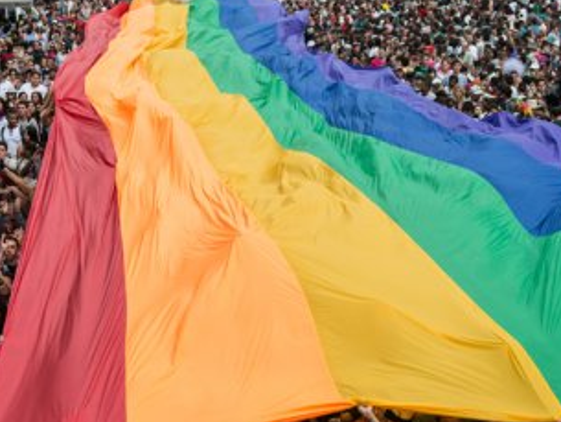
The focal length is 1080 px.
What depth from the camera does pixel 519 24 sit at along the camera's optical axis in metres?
27.1

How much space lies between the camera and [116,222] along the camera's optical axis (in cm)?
747

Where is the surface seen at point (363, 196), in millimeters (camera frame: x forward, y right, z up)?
(8206, 627, 113)

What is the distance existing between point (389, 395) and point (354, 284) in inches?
40.4

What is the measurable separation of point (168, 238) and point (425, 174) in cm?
282

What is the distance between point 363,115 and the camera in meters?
11.1

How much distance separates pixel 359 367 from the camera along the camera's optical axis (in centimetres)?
586

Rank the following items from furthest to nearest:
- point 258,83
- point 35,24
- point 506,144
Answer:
1. point 35,24
2. point 258,83
3. point 506,144

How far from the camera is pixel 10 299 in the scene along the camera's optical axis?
6.88 metres

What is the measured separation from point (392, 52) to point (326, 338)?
1635 cm

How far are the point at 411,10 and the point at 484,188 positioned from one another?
24.0 meters

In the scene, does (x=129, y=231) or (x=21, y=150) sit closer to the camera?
(x=129, y=231)

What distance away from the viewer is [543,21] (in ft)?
90.0

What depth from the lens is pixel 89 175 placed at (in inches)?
335

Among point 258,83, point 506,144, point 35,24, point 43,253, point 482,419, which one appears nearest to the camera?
point 482,419

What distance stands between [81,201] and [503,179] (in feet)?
11.6

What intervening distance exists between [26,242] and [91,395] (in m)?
2.16

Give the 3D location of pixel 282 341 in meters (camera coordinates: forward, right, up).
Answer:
(5.99, 0.01, -0.72)

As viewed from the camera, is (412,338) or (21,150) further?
(21,150)

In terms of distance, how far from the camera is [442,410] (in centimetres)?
552

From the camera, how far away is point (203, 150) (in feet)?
30.9

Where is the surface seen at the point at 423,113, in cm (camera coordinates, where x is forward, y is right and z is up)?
(1137, 151, 103)

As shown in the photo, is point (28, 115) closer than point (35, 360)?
No
